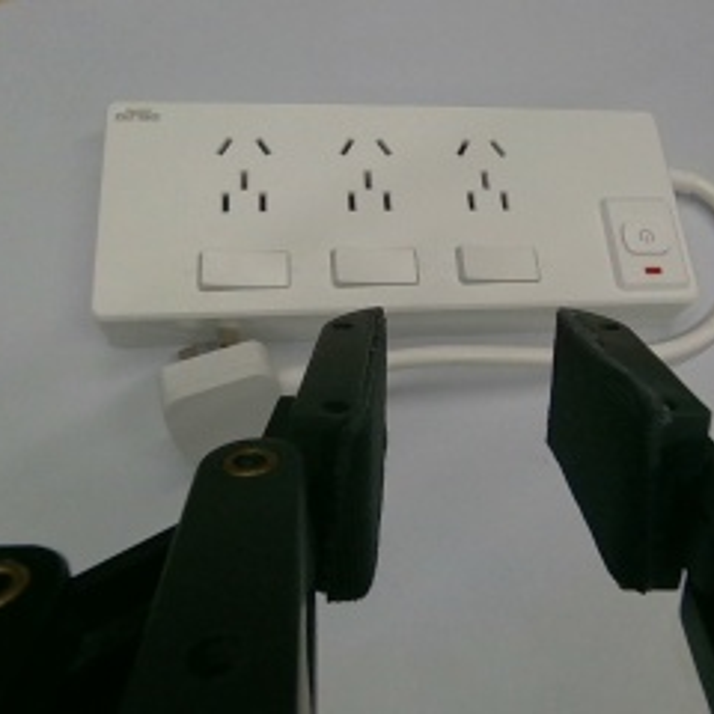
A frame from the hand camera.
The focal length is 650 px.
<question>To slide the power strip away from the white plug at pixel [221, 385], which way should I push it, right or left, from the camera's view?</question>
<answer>Right</answer>
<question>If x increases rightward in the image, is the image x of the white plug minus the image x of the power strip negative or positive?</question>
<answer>Negative</answer>
